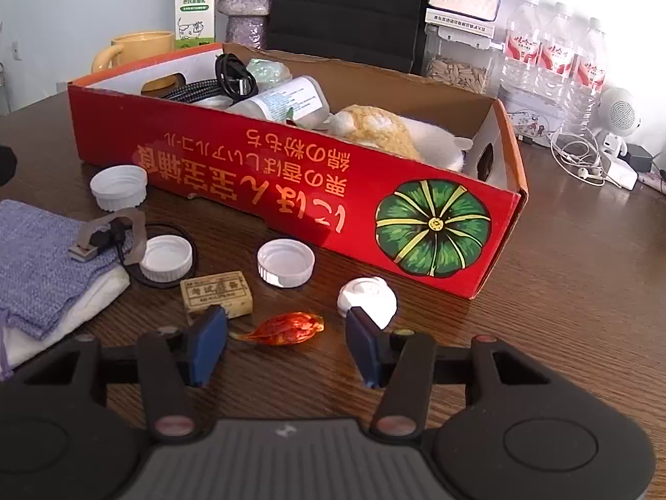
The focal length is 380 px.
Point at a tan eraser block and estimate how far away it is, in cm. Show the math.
Position in the image: (216, 291)
Edge pixels: (183, 303), (250, 292)
Size in the image = √((250 − 183)² + (303 − 292)²) = 68 px
Physical size ≈ 3.2 cm
Distance = focal length × physical size / size in the image = 380 × 3.2 / 68 = 17.9 cm
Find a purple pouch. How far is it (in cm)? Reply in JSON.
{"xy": [13, 266], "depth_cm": 16.5}
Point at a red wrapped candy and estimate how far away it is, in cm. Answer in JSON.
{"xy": [287, 328], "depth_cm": 15.9}
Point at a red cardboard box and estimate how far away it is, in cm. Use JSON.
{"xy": [236, 174], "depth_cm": 21.9}
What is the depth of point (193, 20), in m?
0.589
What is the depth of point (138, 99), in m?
0.222
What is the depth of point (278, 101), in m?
0.250
